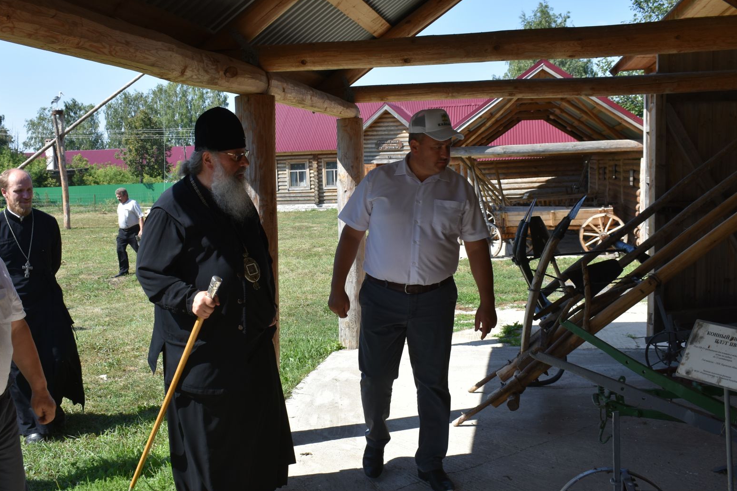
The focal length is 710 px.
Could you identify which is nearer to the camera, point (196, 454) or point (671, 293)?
point (196, 454)

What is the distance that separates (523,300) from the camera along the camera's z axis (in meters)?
10.8

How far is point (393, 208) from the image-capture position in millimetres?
4041

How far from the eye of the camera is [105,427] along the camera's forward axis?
558 cm

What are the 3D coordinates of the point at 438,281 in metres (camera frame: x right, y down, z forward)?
(0.40, 0.20, 4.03)

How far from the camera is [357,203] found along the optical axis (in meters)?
4.17

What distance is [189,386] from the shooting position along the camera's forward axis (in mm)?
3490

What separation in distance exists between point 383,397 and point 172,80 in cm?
235

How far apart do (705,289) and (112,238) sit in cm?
1929

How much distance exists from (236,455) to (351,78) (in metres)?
4.68

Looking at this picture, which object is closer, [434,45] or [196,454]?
[196,454]

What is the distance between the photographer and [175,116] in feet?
231

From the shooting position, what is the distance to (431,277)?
4012mm

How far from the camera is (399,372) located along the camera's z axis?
22.1ft

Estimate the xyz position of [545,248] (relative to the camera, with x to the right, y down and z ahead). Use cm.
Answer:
(79, 1, 318)

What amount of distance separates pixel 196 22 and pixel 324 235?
1735 cm

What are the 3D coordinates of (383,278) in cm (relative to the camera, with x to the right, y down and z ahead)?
(8, 19, 406)

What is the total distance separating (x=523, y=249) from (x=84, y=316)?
26.6ft

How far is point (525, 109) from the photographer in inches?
662

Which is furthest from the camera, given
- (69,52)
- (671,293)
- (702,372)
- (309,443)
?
(671,293)

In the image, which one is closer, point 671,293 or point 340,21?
point 340,21

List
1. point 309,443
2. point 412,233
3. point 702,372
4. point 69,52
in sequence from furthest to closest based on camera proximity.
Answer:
point 309,443 > point 412,233 > point 69,52 > point 702,372

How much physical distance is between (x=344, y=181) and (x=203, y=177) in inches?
159
